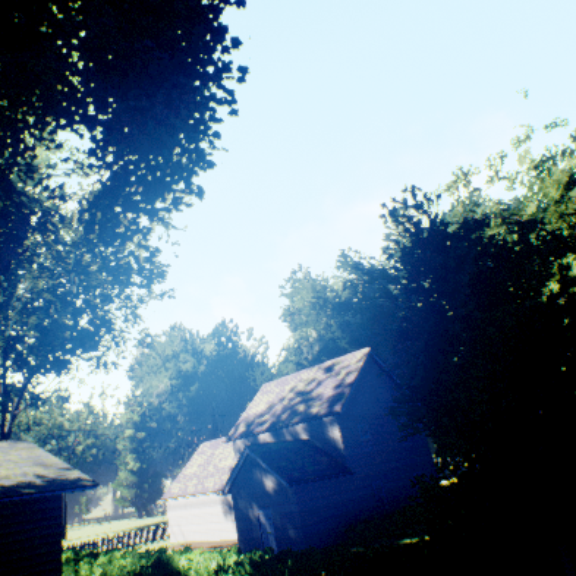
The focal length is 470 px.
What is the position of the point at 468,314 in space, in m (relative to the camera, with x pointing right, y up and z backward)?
(3.67, -0.54, -10.23)

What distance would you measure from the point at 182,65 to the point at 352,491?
25732 mm

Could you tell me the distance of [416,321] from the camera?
10.3 meters

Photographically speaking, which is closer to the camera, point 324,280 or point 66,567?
point 66,567

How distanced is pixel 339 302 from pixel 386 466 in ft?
129

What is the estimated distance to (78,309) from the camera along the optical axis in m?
28.4

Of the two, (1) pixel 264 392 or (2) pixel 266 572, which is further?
(1) pixel 264 392

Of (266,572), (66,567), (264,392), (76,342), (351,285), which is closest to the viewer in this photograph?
(266,572)

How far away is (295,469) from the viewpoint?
26683 millimetres

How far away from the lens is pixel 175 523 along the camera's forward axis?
39.8 meters

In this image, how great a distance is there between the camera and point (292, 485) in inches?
986

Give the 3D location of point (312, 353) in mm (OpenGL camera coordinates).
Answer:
(3532, -9862, -71563)

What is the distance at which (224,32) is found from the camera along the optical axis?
10.8 meters

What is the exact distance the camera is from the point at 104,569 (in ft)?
64.5

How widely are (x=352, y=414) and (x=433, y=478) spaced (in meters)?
23.7

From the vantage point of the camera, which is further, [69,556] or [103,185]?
[69,556]

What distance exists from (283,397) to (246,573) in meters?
22.7

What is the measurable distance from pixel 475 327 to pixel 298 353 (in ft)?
195

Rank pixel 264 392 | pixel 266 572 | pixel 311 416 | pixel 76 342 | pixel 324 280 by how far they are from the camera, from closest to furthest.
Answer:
pixel 266 572 < pixel 76 342 < pixel 311 416 < pixel 264 392 < pixel 324 280

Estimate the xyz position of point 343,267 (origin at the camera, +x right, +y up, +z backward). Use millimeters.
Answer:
(8693, 3320, -76815)

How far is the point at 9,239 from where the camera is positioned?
16881 millimetres

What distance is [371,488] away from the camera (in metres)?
30.3

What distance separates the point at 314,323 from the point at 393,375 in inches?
1325
